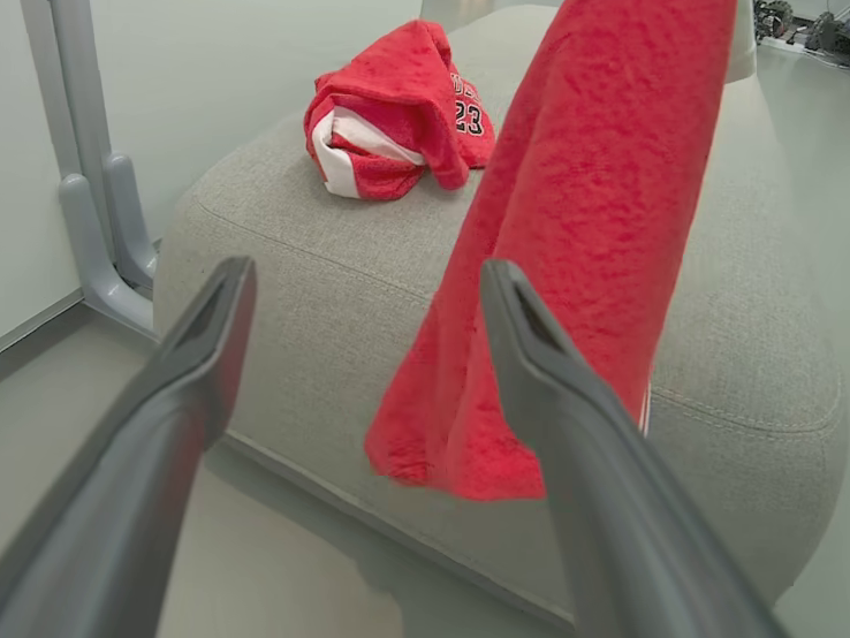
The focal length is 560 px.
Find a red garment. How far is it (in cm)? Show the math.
Pixel: (400, 121)
Edge pixels: (356, 56), (421, 175)
Size in the image = sqrt((421 - 356)**2 + (175 - 56)**2) = 136 px
Real size ~ 11.8 cm
Distance from the camera = focal length * real size / size in the image = 560 * 11.8 / 136 = 48.6 cm
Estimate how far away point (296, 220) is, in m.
0.47
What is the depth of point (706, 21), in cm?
18.6
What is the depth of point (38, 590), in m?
0.05
